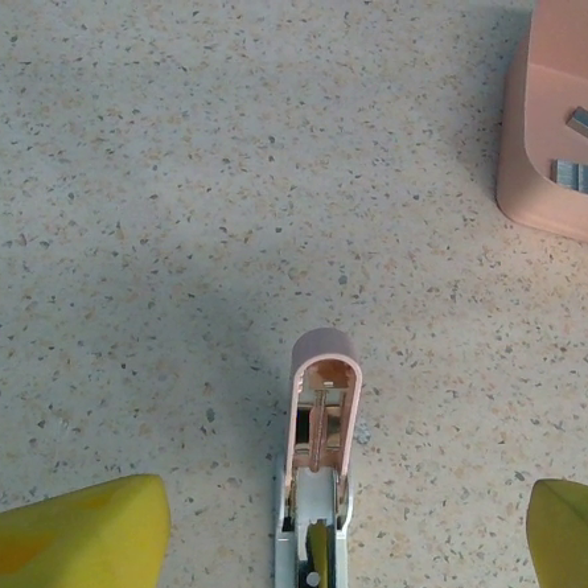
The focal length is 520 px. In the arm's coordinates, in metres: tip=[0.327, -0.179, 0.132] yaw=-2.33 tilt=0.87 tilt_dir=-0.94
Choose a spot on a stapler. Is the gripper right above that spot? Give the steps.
Stapler: pixel (315, 476)
Going straight down, the gripper lands at: (290, 511)
Gap right in the picture ≈ 0.008 m
Gap up in the picture ≈ 0.013 m
Picture right, in the arm's axes = (cos(yaw), sin(yaw)) = (cos(-2.33), sin(-2.33)) = (-0.688, -0.725)
Picture up, in the arm's axes = (-sin(yaw), cos(yaw)) = (0.725, -0.688)
Move = gap right × picture right + gap up × picture up = 0.008 × (-0.688, -0.725) + 0.013 × (0.725, -0.688) = (0.004, -0.015) m
Target = tip + move = (0.327, -0.179) + (0.004, -0.015) = (0.331, -0.194) m
Distance to move = √(0.004² + (-0.015)²) = 0.016 m
Lined up (within 0.02 m)? 0.016 < 0.02, so yes
